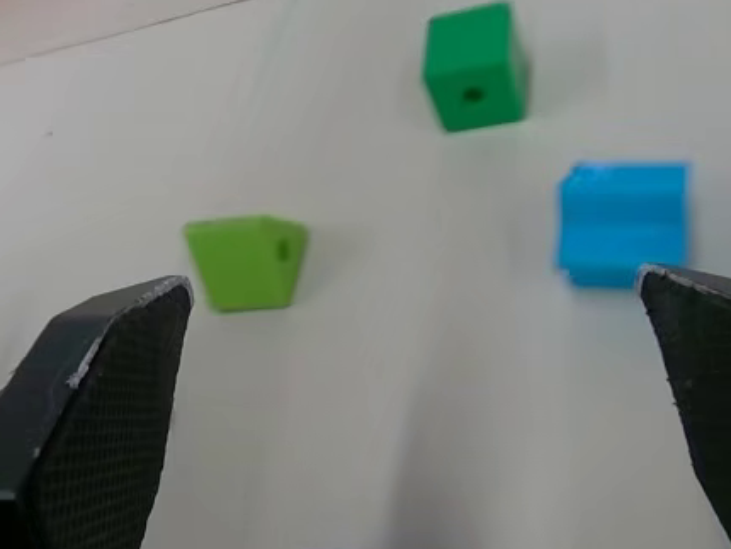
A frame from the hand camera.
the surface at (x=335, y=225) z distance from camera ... 22.9 centimeters.
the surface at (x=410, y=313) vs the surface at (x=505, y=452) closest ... The surface at (x=505, y=452).
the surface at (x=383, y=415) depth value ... 18.2 centimeters.
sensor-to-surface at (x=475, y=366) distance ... 18.0 centimeters.
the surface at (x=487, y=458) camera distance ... 16.4 centimeters.
